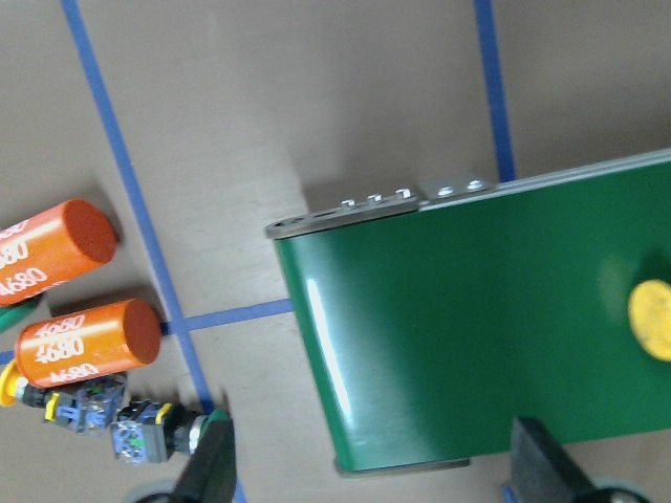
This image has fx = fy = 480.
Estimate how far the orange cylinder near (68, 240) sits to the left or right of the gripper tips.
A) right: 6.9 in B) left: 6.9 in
B
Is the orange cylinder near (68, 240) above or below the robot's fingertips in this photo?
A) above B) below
A
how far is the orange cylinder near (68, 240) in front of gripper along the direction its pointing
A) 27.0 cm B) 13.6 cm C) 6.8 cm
B
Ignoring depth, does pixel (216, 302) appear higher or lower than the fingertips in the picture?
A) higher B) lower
A
